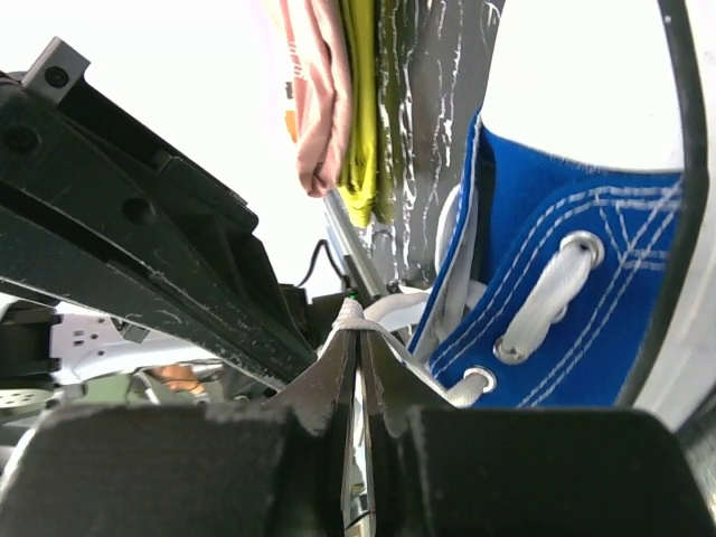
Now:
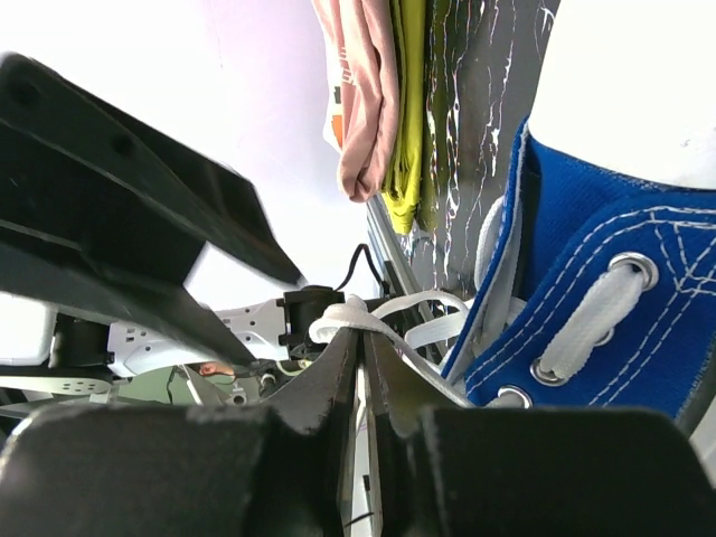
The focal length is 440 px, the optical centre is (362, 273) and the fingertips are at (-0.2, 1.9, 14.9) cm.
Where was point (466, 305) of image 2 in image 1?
[427, 292]
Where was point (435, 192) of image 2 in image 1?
[392, 185]
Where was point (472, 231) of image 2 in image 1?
[430, 220]
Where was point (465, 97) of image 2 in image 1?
[417, 90]
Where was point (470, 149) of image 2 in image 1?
[424, 140]
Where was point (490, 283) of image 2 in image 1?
[449, 267]
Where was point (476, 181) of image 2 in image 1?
[430, 172]
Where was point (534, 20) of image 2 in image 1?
[479, 14]
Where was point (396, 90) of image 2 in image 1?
[348, 84]
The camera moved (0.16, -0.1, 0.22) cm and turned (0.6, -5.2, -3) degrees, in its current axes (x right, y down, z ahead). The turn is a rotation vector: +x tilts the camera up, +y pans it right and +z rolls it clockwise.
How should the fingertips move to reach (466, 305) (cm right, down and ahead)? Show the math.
Same point in image 1: (427, 292)
Lens distortion: small
Without the rotation = (427, 292) rotated by (-0.6, 5.2, 3) degrees = (467, 301)
Disparity in y = 301 - 305 = -4 px, too small to triangulate
Depth ≈ 31.0 cm
Right of the camera = (x - centre x) · depth / focal length = (466 - 362) · 31.0 / 440 = 7.3 cm
Down from the camera = (y - centre y) · depth / focal length = (305 - 273) · 31.0 / 440 = 2.3 cm
Offset = (right, down, depth) - fingertips = (7.3, 2.3, 31.0) - (-0.2, 1.9, 14.9) = (7.5, 0.4, 16.1) cm
Would the fingertips close on that exact spot? no
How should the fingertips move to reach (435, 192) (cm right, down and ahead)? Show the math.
Same point in image 1: (392, 185)
Lens distortion: small
Without the rotation = (392, 185) rotated by (-0.6, 5.2, 3) degrees = (437, 192)
Disparity in x = 437 - 435 = 2 px, too small to triangulate
Depth ≈ 37.1 cm
Right of the camera = (x - centre x) · depth / focal length = (435 - 362) · 37.1 / 440 = 6.2 cm
Down from the camera = (y - centre y) · depth / focal length = (192 - 273) · 37.1 / 440 = -6.8 cm
Offset = (right, down, depth) - fingertips = (6.2, -6.8, 37.1) - (-0.2, 1.9, 14.9) = (6.4, -8.7, 22.2) cm
Would the fingertips close on that exact spot? no
